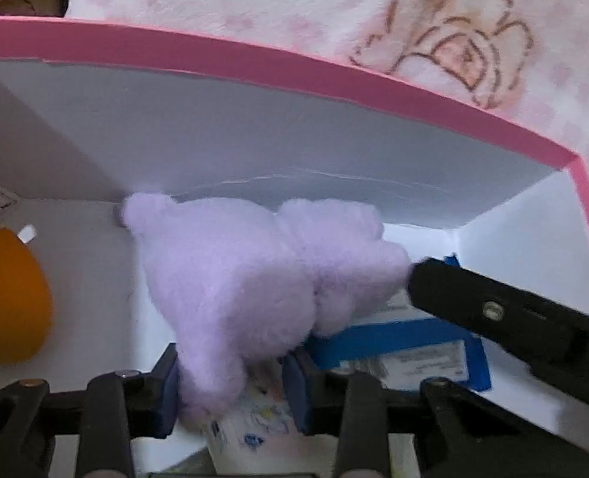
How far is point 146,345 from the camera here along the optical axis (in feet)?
0.572

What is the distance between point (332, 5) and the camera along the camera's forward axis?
17.2 centimetres

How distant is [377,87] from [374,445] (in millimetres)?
110

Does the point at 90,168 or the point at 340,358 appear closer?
the point at 90,168

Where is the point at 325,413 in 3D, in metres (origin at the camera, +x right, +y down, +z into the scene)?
(0.008, 0.041, 0.097)

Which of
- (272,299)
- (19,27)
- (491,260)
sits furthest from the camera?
(491,260)

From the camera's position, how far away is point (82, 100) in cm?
12.0

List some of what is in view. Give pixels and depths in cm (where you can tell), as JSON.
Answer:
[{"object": "pink box", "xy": [226, 47], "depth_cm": 11.2}, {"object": "small white packet", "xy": [256, 418]}, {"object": "purple plush toy", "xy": [243, 276], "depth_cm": 12.7}, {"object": "blue packet", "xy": [402, 353], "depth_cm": 20.2}, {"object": "orange egg-shaped sponge", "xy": [2, 300], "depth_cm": 12.8}]

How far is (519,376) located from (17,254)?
0.852 ft

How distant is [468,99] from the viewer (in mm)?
208

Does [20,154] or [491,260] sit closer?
[20,154]

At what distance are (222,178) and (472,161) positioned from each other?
11.5 cm

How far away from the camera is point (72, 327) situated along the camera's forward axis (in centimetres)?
16.3

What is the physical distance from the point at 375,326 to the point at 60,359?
0.138 meters

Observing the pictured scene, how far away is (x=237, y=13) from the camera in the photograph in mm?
173

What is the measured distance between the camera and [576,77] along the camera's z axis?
0.209 m

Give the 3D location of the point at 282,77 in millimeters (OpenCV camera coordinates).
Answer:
(-3, -49, 127)

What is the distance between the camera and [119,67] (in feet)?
0.364
